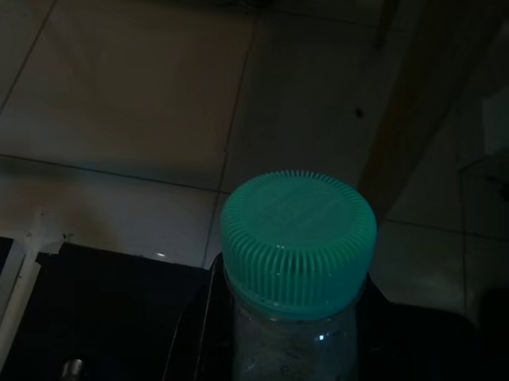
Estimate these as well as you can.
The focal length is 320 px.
Side to side, the width of the green ribbed cap @ (299, 228) is about 30 millimeters.
